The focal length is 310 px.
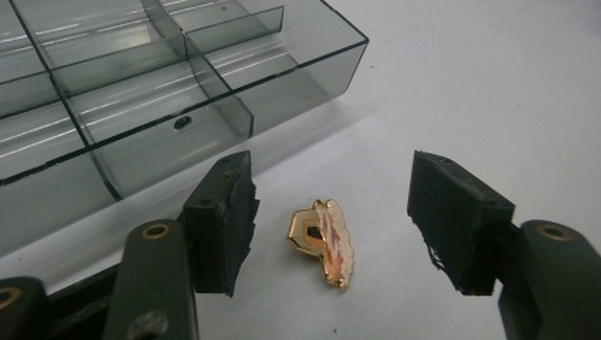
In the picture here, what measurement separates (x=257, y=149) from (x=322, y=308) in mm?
78

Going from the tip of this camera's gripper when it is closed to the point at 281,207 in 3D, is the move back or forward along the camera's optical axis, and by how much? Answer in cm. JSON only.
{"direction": "forward", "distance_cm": 2.7}

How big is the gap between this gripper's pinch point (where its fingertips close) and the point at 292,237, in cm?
2.9

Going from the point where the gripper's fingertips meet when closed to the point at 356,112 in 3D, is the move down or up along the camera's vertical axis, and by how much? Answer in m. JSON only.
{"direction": "up", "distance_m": 0.035}

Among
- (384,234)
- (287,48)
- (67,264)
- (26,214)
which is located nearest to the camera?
(26,214)

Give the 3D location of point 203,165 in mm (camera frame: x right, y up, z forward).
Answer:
(-45, 2, 142)

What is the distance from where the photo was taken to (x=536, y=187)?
0.558 feet

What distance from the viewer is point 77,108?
5.46 inches

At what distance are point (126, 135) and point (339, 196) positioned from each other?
9.2cm

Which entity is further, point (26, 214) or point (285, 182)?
point (285, 182)

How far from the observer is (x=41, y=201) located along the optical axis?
93 mm

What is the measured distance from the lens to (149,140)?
0.101 meters

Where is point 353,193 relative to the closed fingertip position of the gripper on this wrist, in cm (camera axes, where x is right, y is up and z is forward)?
(1.6, -0.9, 3.7)

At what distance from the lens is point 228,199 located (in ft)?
0.245

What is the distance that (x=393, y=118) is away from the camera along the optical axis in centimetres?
17.9

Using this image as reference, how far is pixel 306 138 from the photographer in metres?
0.161

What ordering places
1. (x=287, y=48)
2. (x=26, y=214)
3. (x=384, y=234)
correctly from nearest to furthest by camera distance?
(x=26, y=214) → (x=384, y=234) → (x=287, y=48)

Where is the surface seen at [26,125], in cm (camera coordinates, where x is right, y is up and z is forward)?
(-11.9, 2.0, 13.3)

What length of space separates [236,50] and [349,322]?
151mm

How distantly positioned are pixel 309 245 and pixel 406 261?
46 mm

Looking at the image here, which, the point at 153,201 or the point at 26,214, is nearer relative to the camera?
the point at 26,214

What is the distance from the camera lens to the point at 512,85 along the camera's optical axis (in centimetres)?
21.6

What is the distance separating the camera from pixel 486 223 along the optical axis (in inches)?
2.65

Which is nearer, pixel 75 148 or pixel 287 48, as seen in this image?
pixel 75 148

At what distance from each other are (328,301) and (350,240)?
1.10 inches

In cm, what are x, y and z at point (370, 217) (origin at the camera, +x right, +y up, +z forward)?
(3.3, -2.2, 14.3)
